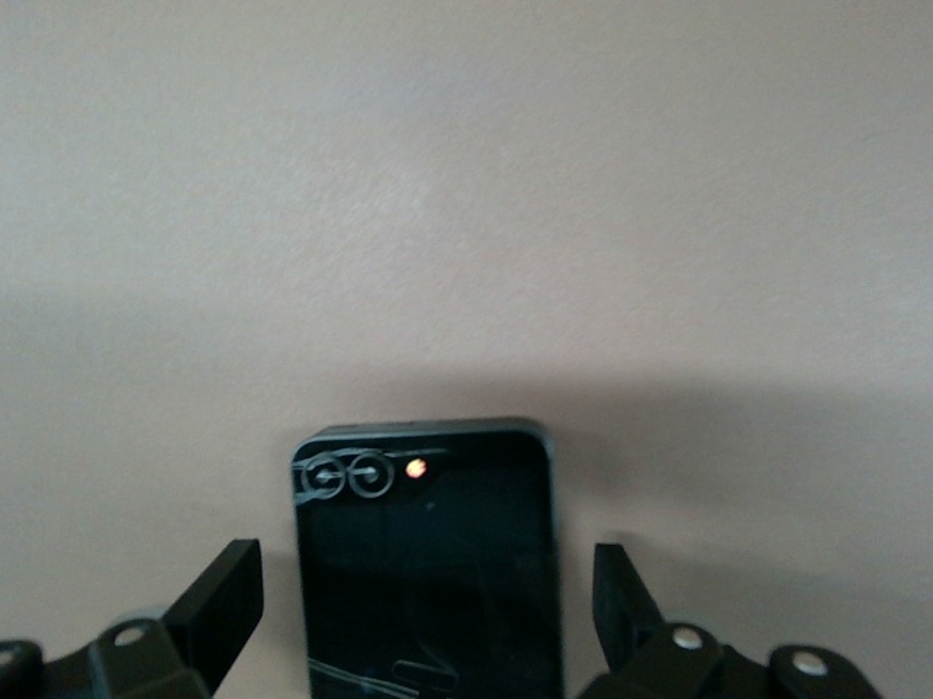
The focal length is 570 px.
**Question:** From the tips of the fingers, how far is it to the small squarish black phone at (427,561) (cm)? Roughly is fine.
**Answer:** 1

